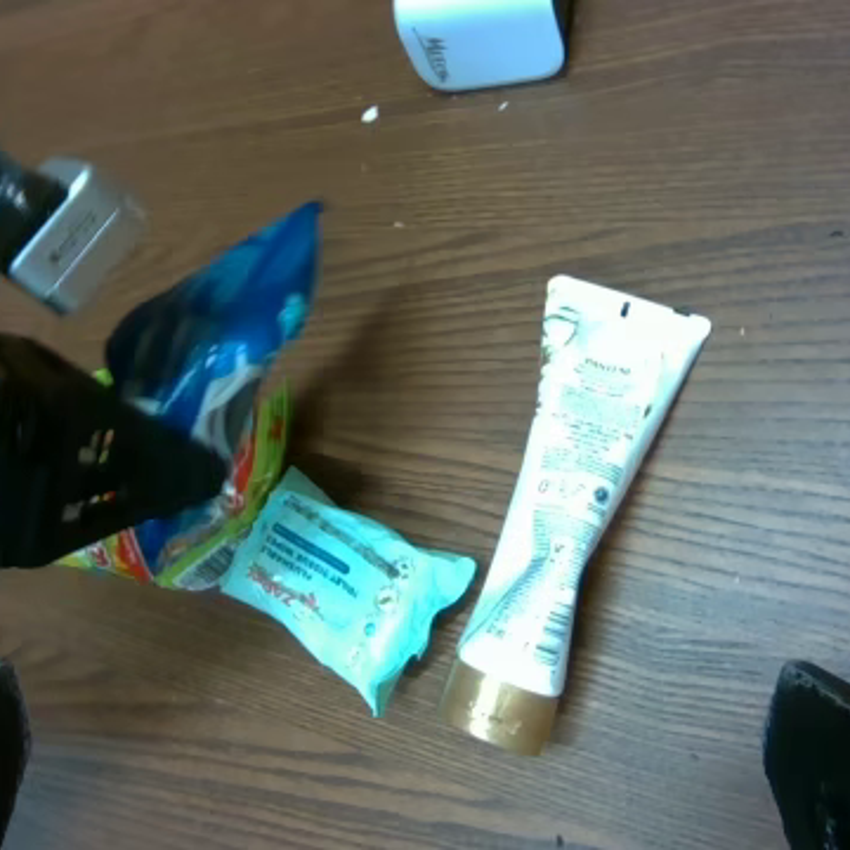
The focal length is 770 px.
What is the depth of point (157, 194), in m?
0.563
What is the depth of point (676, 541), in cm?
34.3
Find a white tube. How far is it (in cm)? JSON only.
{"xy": [622, 343], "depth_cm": 35.3}
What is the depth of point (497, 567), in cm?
33.9
